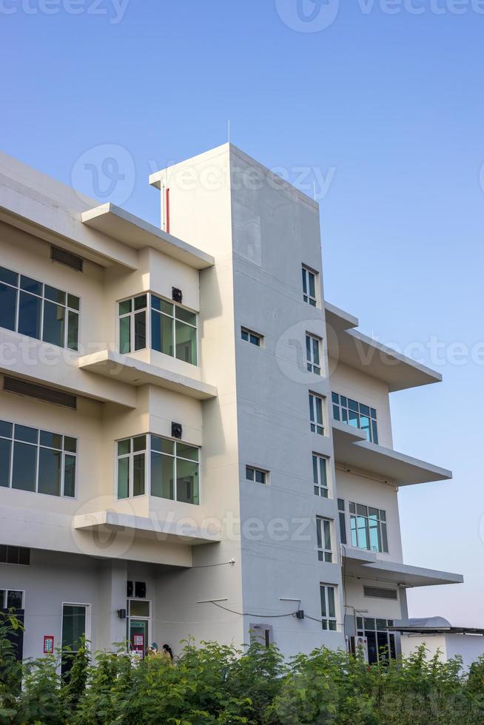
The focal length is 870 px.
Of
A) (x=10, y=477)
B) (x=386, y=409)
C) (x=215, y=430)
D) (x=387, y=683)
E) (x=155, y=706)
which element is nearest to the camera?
(x=155, y=706)

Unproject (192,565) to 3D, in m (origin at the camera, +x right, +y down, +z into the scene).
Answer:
(-1.37, 5.59, 24.03)

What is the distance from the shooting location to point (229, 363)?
81.7 ft

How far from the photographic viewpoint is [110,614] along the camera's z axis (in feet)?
72.6

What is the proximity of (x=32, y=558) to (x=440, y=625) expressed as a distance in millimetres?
17510

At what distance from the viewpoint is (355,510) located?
34.0 m

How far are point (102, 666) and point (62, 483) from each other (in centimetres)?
1151

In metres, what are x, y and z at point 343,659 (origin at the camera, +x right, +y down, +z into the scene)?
(1.59, 4.68, 13.76)

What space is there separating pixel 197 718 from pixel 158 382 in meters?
13.8

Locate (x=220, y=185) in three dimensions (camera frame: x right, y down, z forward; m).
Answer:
(-0.67, -5.42, 26.72)

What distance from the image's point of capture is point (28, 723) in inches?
370

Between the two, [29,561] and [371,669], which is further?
[29,561]

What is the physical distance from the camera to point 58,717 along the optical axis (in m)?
9.80

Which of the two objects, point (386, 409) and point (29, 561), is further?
point (386, 409)

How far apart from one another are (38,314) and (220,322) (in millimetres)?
5674

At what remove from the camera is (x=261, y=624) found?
2339 cm

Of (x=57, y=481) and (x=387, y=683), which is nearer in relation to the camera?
(x=387, y=683)

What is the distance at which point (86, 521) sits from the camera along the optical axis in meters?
20.9

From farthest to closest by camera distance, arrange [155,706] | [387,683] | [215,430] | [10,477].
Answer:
[215,430] → [10,477] → [387,683] → [155,706]

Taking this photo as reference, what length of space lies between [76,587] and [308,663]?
1085 centimetres

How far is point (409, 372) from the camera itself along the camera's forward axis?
37.3m

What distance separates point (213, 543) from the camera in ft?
78.1

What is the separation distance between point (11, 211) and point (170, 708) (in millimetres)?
13956
